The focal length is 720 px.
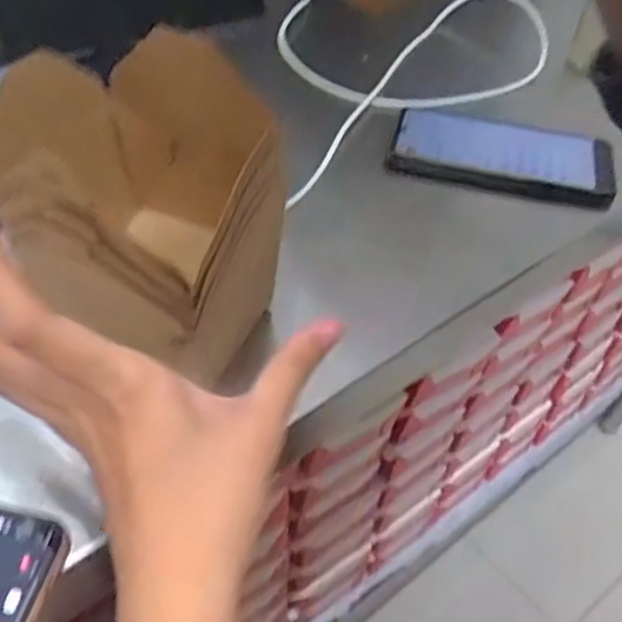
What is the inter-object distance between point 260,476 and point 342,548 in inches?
24.33

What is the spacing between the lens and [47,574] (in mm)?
311

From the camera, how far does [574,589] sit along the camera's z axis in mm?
1143

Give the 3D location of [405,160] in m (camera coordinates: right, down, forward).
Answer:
(0.071, -0.113, 0.543)

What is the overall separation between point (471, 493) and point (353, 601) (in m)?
0.236

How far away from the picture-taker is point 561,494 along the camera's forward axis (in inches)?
48.88

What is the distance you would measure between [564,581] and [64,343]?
111.2cm

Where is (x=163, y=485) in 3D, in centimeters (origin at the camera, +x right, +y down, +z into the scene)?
(-5.3, 6.2, 25.5)

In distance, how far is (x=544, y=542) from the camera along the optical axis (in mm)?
1182

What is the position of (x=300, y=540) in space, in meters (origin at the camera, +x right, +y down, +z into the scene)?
(-0.011, 0.241, 0.753)

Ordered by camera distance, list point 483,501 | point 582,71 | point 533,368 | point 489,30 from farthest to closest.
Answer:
point 483,501 > point 533,368 > point 489,30 > point 582,71

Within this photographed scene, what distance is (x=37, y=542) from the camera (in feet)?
1.043

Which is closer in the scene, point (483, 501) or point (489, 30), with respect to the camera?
point (489, 30)

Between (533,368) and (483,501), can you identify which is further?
(483,501)

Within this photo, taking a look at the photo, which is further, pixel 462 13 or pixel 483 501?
pixel 483 501

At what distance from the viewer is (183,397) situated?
0.875 feet

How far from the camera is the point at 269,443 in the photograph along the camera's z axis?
271 mm

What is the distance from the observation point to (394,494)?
84.1cm

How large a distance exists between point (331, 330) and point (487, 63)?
0.630 m

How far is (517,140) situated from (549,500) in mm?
852

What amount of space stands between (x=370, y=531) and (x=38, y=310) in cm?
69.8

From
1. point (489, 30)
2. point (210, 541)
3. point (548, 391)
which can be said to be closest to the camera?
point (210, 541)

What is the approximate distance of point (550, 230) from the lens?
21.59 inches
